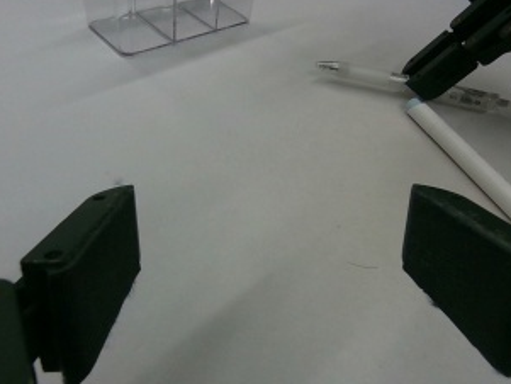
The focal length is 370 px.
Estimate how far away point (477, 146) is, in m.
0.251
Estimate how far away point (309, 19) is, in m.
0.352
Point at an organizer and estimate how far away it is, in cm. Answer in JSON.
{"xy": [148, 12], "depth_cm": 25.0}
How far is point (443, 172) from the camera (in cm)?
22.8
